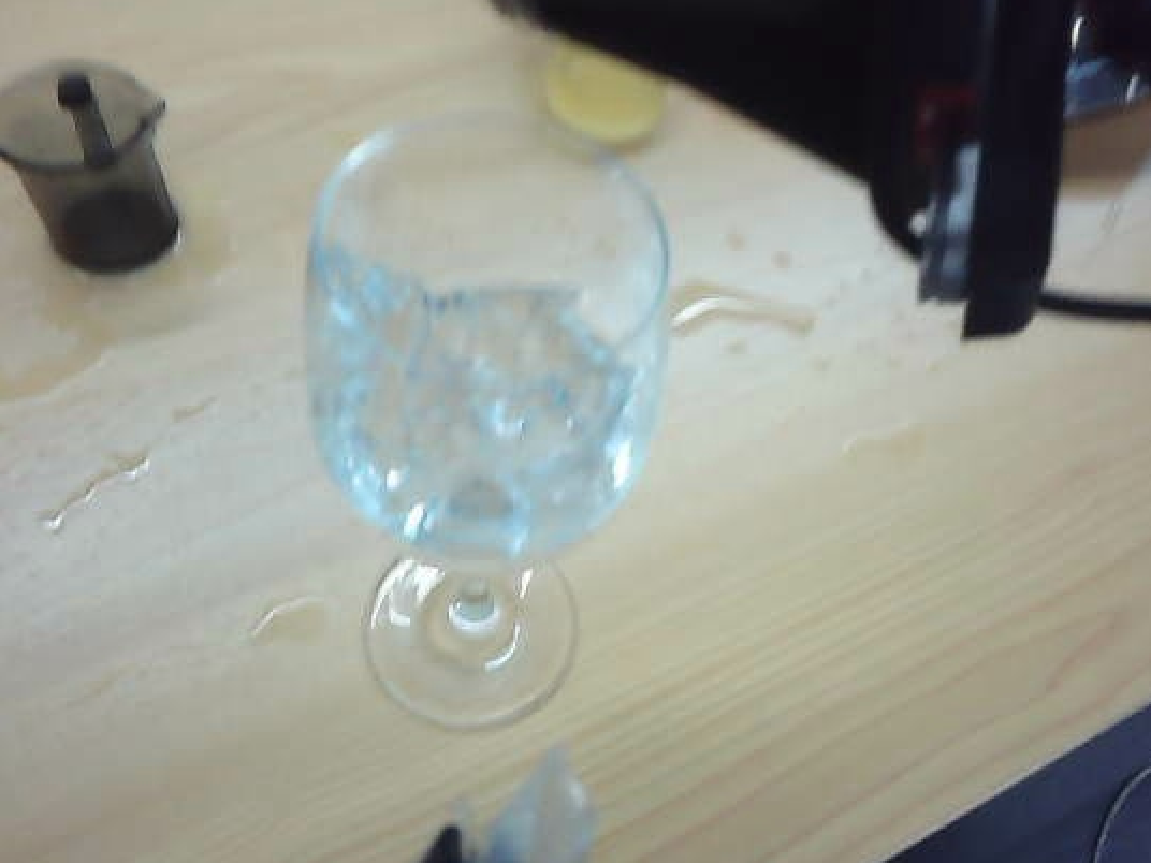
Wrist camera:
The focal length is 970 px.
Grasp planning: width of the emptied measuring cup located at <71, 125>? about 6.1 centimeters
